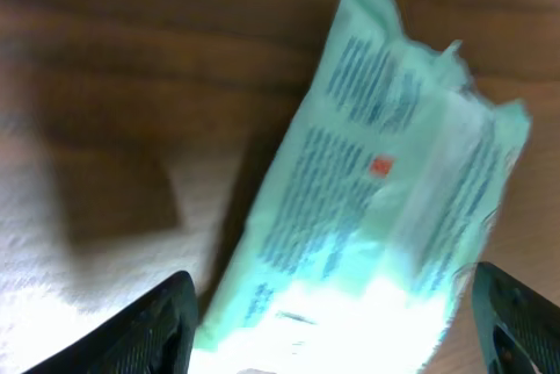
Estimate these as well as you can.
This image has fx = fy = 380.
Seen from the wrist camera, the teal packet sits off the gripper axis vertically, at 12 mm up.
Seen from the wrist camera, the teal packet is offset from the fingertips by 13 mm to the right.
